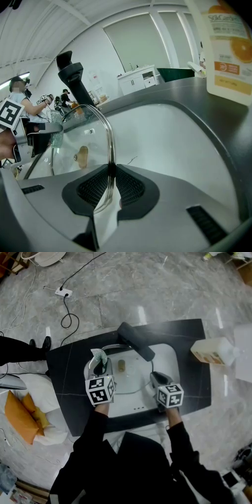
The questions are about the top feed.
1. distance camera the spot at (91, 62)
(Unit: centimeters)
~172 centimeters.
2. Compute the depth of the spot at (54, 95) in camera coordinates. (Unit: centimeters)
~209 centimeters.
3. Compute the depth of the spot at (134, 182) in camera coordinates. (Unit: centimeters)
~6 centimeters.
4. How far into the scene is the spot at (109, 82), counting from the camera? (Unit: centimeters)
~213 centimeters.
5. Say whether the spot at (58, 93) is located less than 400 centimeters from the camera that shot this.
Yes.
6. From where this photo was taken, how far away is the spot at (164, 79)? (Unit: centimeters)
~180 centimeters.
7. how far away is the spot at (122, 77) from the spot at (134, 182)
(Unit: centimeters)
~212 centimeters.
